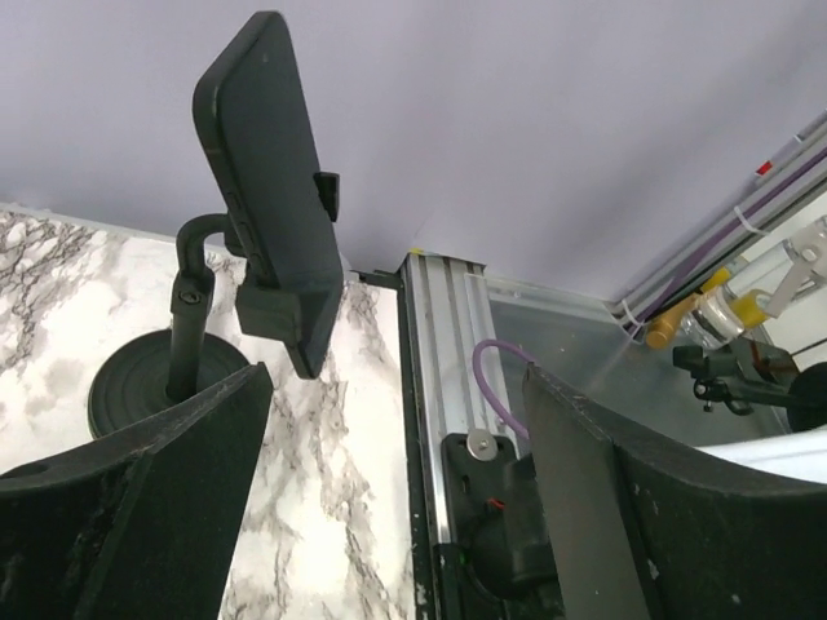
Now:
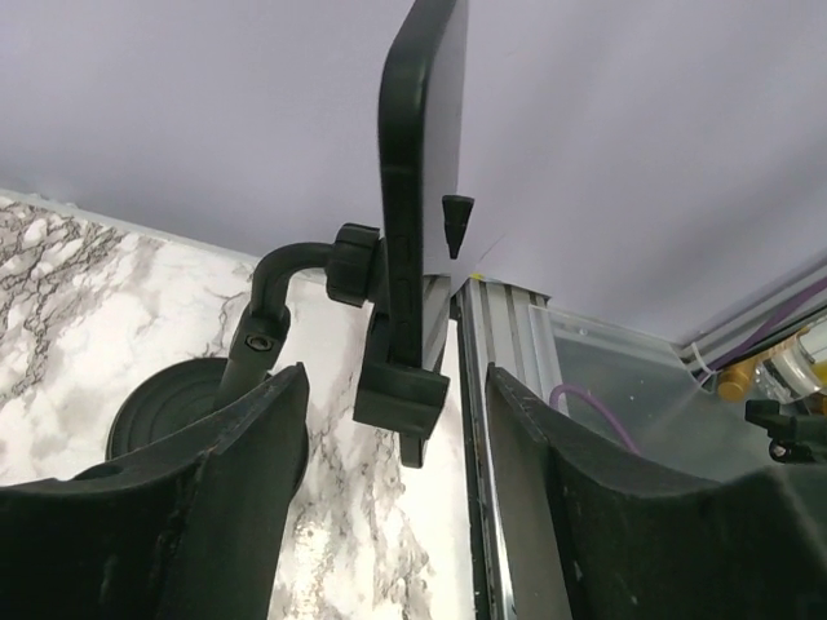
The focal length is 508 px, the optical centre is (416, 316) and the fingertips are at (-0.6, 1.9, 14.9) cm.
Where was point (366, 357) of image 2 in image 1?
[244, 286]
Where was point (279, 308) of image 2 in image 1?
[201, 267]
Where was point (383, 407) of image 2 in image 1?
[259, 319]
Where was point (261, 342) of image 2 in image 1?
[191, 296]
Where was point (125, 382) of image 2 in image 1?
[101, 353]
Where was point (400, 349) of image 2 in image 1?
[259, 275]
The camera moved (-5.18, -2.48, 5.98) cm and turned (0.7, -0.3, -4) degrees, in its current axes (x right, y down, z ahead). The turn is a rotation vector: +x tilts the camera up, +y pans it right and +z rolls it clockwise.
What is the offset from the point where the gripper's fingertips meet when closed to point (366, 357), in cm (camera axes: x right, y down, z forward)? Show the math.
Same point in image 1: (244, 286)
Lens distortion: small
Corrected for the turn = (244, 286) rotated by (-0.7, 0.3, 4) degrees = (249, 280)
Shift in x = 249 - 366 = -117 px
Pixels from centre = 249 - 416 = -167 px
Depth = (focal length * move right - pixels from centre * move ahead) / shift = (508 * (-5.18) - (-167) * 5.98) / (-117) = (-2631.44 - (-998.66)) / (-117) = -1632.78 / (-117) = 14.0 cm
Right of the camera = (x - centre x) * depth / focal length = (366 - 416) * 14.0 / 508 = -1.4 cm
Down from the camera = (y - centre y) * depth / focal length = (357 - 316) * 14.0 / 508 = 1.1 cm
Offset = (right, down, depth) - fingertips = (-1.4, 1.1, 14.0) - (-0.6, 1.9, 14.9) = (-0.8, -0.8, -0.9) cm
Between the fingers? maybe
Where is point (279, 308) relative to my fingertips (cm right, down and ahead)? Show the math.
Same point in image 1: (201, 267)
Lens distortion: small
Corrected for the turn = (201, 267) rotated by (-0.7, 0.3, 4) degrees = (208, 259)
Shift in x = 208 - 279 = -71 px
Pixels from centre = 208 - 416 = -208 px
Depth = (focal length * move right - pixels from centre * move ahead) / shift = (508 * (-5.18) - (-208) * 5.98) / (-71) = (-2631.44 - (-1243.84)) / (-71) = -1387.6 / (-71) = 19.5 cm
Right of the camera = (x - centre x) * depth / focal length = (279 - 416) * 19.5 / 508 = -5.3 cm
Down from the camera = (y - centre y) * depth / focal length = (308 - 316) * 19.5 / 508 = -0.3 cm
Offset = (right, down, depth) - fingertips = (-5.3, -0.3, 19.5) - (-0.6, 1.9, 14.9) = (-4.7, -2.2, 4.6) cm
Between the fingers? no
